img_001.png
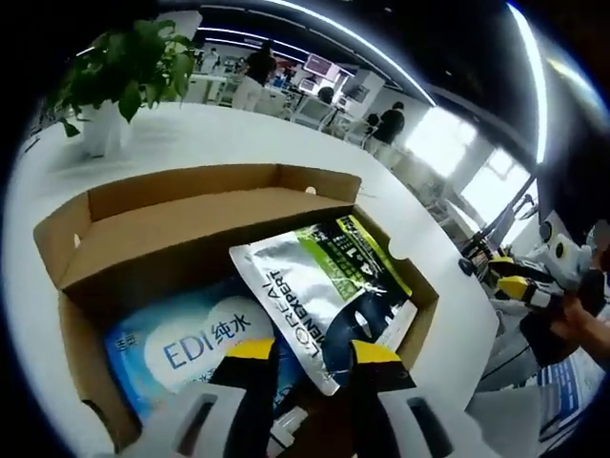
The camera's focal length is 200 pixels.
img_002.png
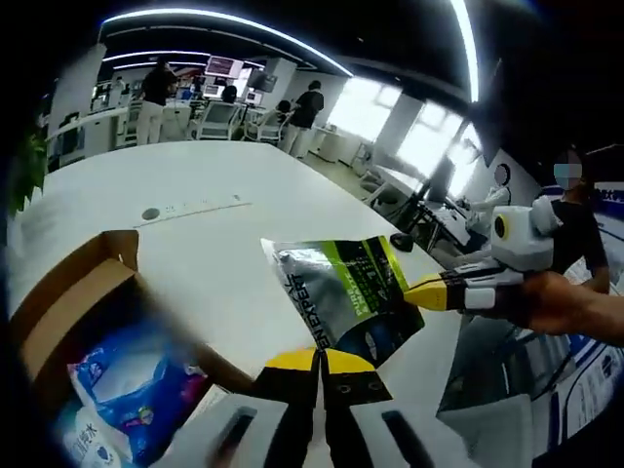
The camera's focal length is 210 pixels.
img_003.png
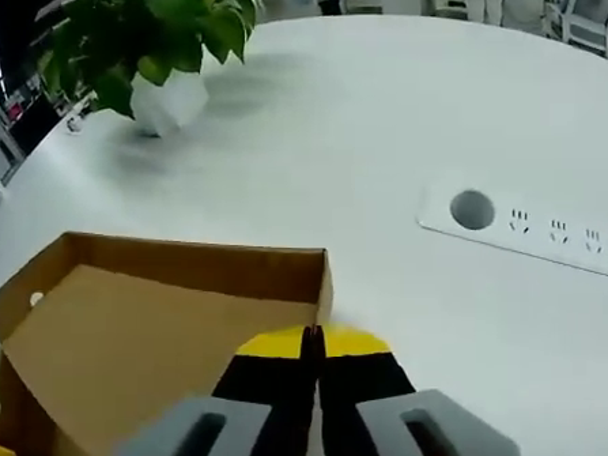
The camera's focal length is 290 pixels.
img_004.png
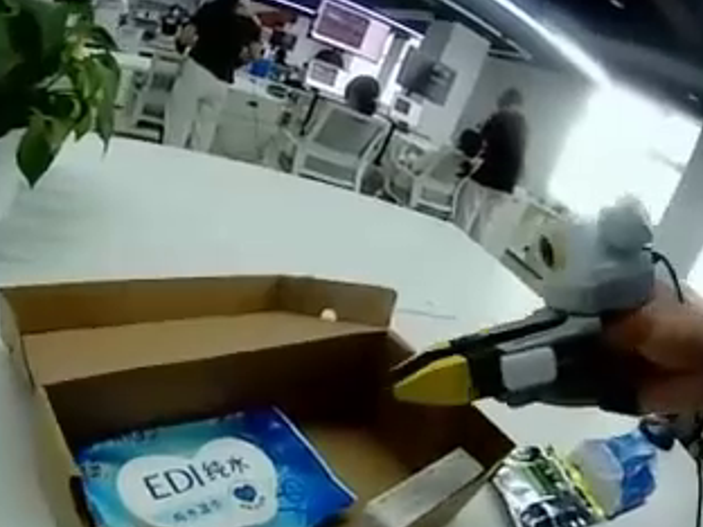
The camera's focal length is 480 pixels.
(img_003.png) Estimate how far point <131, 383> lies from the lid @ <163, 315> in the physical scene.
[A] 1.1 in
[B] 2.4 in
[B] 2.4 in
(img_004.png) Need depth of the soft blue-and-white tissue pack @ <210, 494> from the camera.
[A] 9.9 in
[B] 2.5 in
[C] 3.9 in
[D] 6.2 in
[A] 9.9 in
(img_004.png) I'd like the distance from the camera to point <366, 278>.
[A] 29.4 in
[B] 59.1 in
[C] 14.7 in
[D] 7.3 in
[A] 29.4 in
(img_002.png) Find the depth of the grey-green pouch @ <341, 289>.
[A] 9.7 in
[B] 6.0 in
[B] 6.0 in
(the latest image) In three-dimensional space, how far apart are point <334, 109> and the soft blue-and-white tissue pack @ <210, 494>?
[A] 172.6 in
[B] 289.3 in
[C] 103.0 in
[C] 103.0 in
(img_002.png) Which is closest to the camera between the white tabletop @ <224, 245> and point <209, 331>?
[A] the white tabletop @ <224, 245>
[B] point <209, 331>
[B] point <209, 331>
